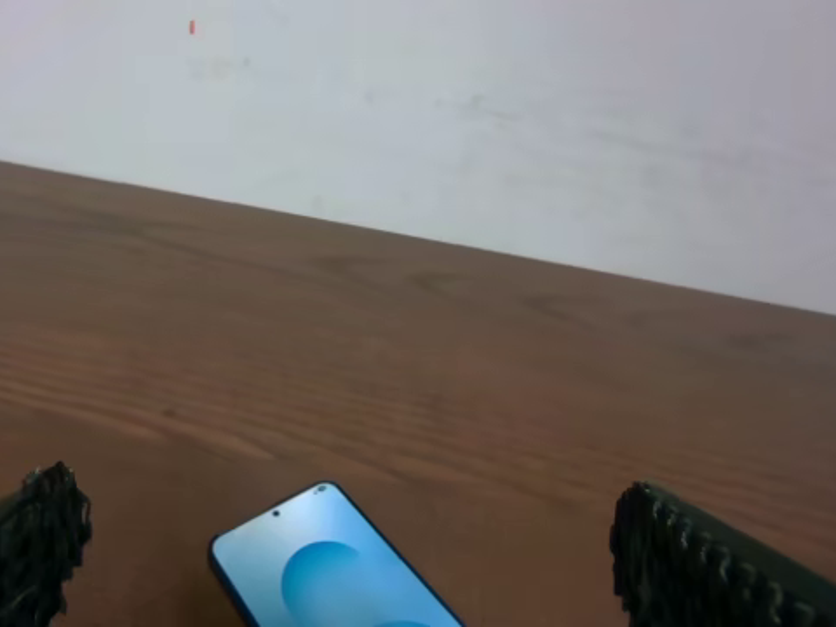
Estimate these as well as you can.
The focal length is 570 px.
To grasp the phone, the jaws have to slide left.
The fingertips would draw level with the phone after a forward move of 106 millimetres.
